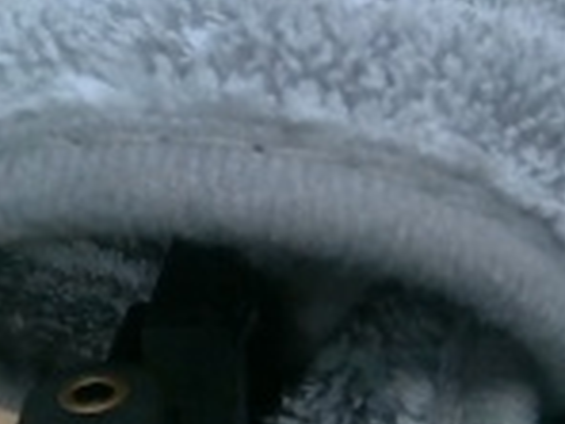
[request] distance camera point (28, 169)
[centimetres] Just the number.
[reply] 6.6
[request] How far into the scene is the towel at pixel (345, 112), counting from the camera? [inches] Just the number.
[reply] 2.5
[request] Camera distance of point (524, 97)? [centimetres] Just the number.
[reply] 6.7
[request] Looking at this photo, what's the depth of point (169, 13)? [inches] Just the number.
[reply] 2.6
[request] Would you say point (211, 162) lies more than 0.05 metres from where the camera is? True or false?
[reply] True
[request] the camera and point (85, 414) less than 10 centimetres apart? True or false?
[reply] True
